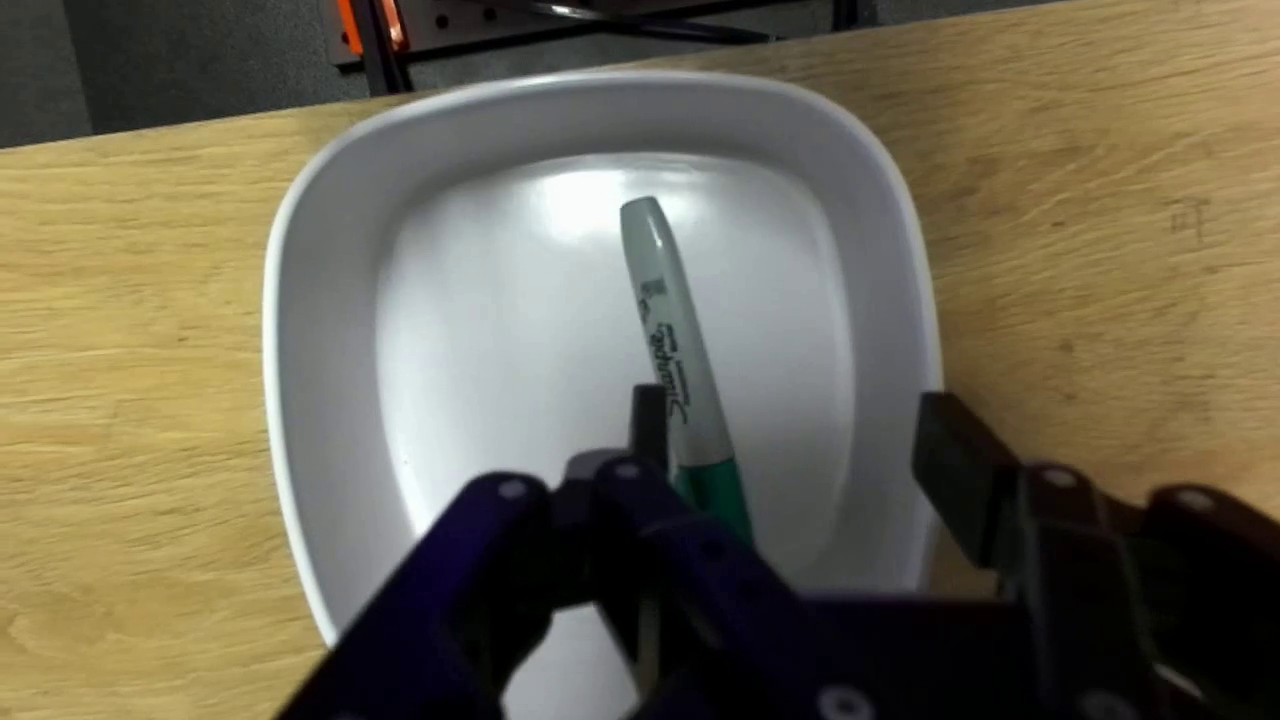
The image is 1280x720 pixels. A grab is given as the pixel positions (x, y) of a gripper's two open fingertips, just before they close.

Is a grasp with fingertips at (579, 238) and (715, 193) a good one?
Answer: No

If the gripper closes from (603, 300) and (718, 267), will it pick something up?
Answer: Yes

